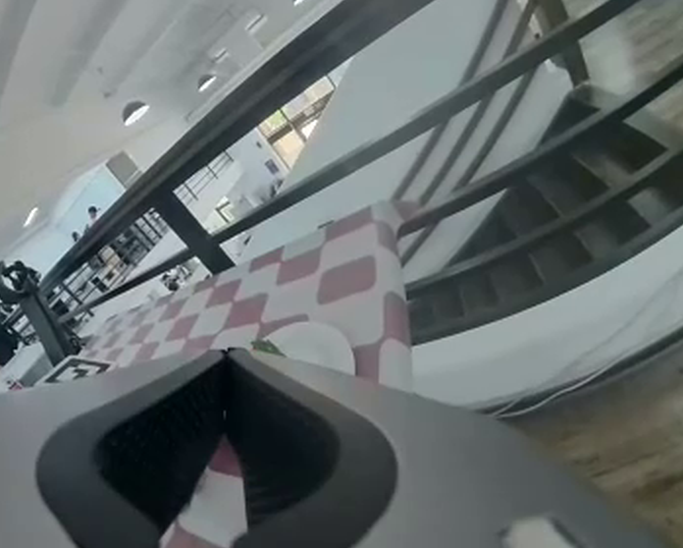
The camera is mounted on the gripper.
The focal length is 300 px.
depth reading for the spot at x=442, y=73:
5.7 ft.
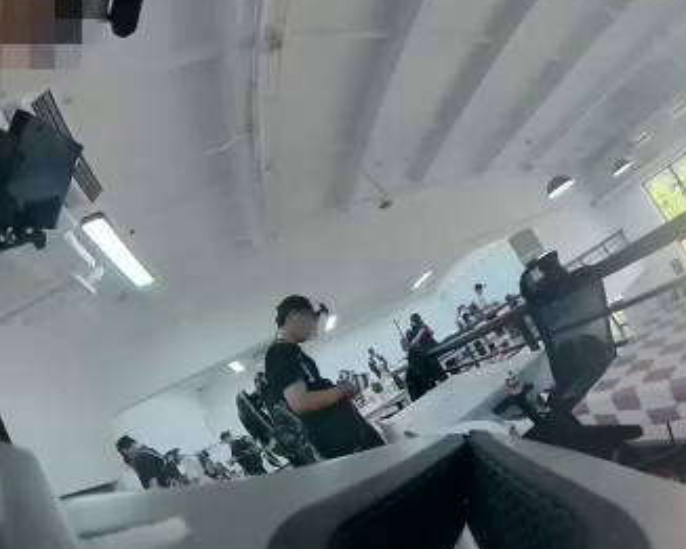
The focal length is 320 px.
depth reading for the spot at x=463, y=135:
16.2 ft.
